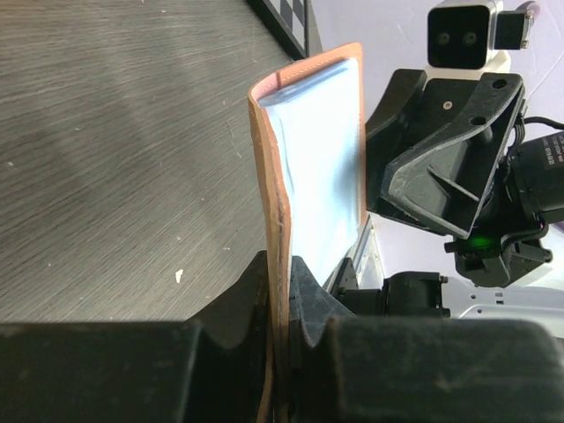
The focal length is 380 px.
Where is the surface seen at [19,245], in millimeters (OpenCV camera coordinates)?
(-126, 16, 183)

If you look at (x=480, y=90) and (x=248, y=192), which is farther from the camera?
(x=248, y=192)

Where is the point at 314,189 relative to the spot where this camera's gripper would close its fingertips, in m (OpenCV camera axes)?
(0.016, -0.028, 0.008)

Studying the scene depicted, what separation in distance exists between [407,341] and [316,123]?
0.413 feet

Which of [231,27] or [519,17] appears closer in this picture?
[519,17]

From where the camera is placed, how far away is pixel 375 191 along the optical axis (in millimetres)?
233

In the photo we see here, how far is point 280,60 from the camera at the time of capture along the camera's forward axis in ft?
1.60

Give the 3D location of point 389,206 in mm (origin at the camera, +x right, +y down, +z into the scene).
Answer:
(69, -3, 244)

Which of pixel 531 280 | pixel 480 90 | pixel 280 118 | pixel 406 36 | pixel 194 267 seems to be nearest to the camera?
pixel 280 118

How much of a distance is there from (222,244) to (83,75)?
167 mm

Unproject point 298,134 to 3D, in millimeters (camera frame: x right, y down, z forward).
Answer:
(6, -28, 138)

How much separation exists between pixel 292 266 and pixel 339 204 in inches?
2.88

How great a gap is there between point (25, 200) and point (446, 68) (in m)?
0.27

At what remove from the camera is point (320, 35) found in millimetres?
672

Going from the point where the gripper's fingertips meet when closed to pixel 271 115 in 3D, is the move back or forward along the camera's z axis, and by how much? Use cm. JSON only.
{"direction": "back", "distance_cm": 2.8}

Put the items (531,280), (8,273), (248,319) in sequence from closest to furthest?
(248,319)
(8,273)
(531,280)

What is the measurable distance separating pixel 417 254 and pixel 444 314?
1.186ft

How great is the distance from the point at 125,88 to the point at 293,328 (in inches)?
9.01

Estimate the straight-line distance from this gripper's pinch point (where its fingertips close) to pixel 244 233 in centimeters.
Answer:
21.8

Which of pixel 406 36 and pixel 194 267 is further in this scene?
pixel 406 36

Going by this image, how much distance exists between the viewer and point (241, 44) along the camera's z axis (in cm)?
40.2

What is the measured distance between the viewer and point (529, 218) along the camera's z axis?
291mm

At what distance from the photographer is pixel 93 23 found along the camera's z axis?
0.773 ft

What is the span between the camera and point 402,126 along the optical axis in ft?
0.77

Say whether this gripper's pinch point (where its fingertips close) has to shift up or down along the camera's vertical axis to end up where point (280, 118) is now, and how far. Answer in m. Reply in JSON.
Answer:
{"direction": "up", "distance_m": 0.049}

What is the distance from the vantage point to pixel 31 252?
187mm

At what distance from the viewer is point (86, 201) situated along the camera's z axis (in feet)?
0.71
